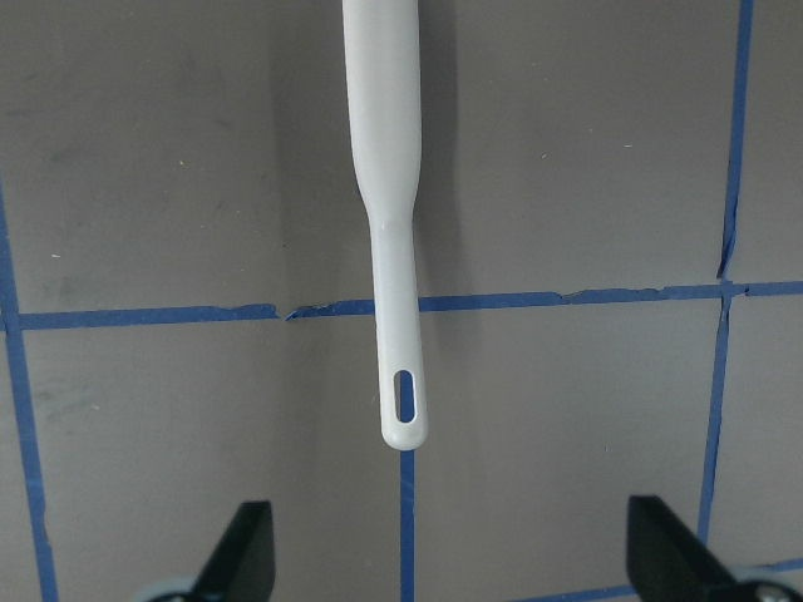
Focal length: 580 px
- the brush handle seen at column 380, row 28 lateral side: Left
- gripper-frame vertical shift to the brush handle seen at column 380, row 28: 18 cm up
